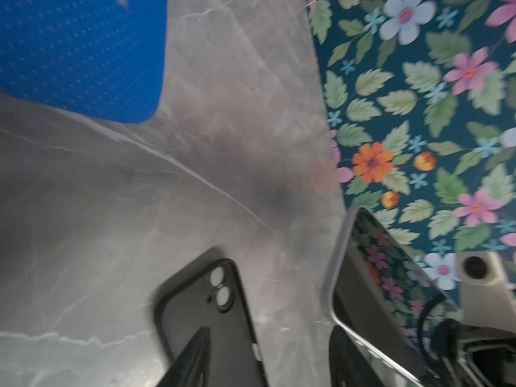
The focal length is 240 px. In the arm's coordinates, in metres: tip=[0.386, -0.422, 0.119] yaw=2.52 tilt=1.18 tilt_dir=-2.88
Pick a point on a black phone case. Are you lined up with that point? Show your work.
Black phone case: at (185, 309)
Spot straight below the gripper: (270, 341)
Gap right in the image ≈ 0.037 m (measured parallel to the ground, though from here the point appears left of the landing spot)
Gap up in the image ≈ 0.007 m
Image right, in the arm's axes = (cos(yaw), sin(yaw)) = (cos(2.52), sin(2.52)) = (-0.813, 0.582)
Image up, in the arm's axes = (-sin(yaw), cos(yaw)) = (-0.582, -0.813)
Move = gap right * image right + gap up * image up = 0.037 * (-0.813, 0.582) + 0.007 * (-0.582, -0.813) = (-0.034, 0.016) m
Target = tip + move = (0.386, -0.422) + (-0.034, 0.016) = (0.352, -0.406) m
Distance to move = sqrt((-0.034)^2 + 0.016^2) = 0.038 m
Lined up (within 0.02 m)? 0.038 >= 0.02, so no
